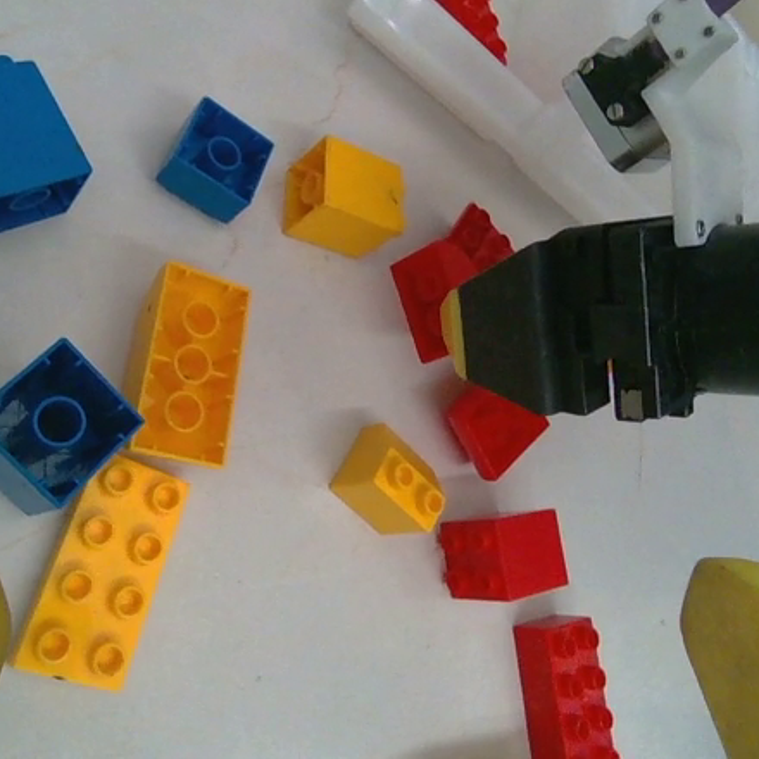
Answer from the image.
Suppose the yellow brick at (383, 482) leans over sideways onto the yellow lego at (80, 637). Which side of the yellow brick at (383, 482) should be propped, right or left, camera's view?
Left
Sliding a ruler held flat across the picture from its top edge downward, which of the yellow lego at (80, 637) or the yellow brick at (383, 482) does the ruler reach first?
The yellow brick
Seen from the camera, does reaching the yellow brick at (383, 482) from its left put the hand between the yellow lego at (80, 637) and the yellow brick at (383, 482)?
Yes
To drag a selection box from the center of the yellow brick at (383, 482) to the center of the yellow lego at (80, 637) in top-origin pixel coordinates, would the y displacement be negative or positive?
Positive
